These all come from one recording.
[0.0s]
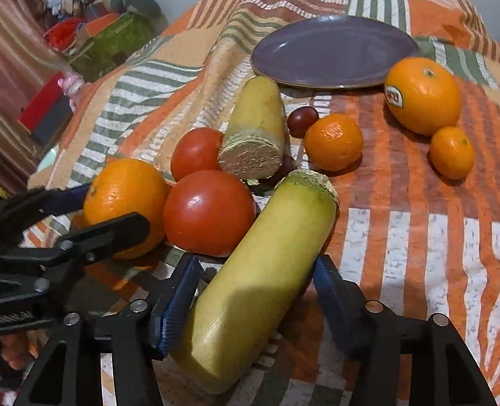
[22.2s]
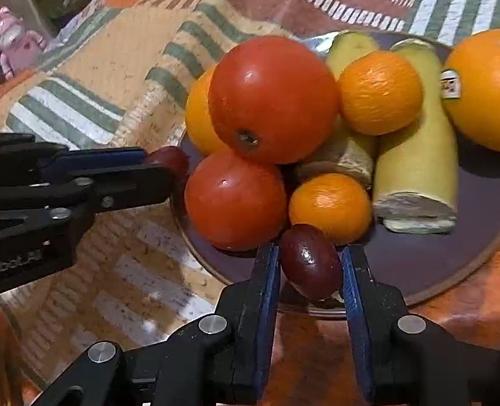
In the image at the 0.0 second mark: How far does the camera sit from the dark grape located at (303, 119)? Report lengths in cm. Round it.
Approximately 17 cm

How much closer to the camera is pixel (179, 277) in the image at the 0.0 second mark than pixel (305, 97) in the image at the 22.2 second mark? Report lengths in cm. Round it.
3 cm

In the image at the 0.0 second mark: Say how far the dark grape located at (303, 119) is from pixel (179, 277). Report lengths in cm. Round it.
Approximately 13 cm

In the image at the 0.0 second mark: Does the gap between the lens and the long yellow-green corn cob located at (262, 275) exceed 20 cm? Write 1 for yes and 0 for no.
0

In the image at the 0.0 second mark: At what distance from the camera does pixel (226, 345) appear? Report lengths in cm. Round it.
Approximately 8 cm

